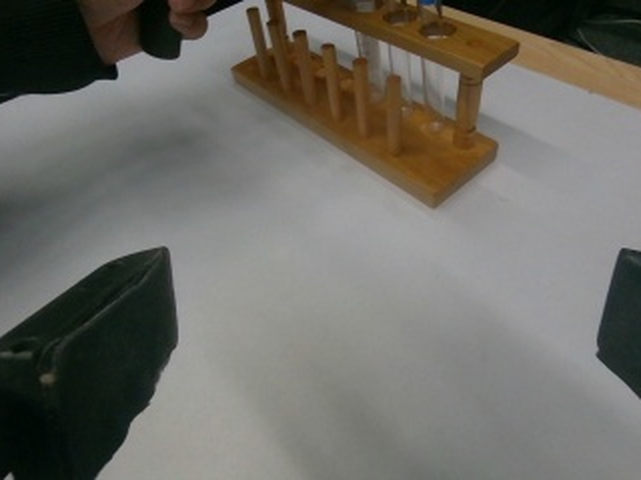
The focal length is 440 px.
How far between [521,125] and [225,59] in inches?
11.53

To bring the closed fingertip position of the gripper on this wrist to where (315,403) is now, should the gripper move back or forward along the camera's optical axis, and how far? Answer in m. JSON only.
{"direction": "forward", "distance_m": 0.099}

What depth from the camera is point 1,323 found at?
0.868 feet

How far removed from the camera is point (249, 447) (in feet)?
0.66

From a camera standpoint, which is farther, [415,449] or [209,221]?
[209,221]

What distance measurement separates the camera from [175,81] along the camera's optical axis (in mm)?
428

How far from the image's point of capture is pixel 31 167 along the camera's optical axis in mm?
363

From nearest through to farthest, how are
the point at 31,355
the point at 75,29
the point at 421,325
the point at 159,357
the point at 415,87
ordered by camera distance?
the point at 31,355, the point at 159,357, the point at 421,325, the point at 75,29, the point at 415,87

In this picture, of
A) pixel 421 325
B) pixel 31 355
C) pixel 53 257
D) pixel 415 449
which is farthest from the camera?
pixel 53 257

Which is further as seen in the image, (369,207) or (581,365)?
(369,207)

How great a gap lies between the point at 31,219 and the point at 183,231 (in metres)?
0.12

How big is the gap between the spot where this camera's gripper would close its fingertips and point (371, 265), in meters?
0.15

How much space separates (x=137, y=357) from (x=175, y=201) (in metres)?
0.26

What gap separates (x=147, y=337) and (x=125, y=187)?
0.29 meters

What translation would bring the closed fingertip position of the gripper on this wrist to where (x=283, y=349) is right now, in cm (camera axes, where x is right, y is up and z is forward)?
(-3.4, -4.9, 12.0)

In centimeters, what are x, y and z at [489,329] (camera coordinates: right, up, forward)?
(8.9, -4.7, 22.3)

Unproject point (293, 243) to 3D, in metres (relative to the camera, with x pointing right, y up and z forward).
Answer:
(-0.017, -0.002, 0.277)

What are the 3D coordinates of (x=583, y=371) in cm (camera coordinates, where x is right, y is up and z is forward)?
(12.7, -6.3, 20.2)

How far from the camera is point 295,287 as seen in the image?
0.838 feet

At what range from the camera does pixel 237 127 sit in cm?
36.6

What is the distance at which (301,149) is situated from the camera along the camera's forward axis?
337mm

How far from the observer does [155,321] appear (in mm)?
79

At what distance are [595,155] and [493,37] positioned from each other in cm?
12.0

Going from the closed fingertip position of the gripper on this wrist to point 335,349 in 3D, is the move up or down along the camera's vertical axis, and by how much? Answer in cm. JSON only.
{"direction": "down", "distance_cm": 4.9}

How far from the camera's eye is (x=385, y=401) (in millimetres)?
206

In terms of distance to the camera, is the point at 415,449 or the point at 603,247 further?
the point at 603,247

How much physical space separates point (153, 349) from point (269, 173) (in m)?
0.26
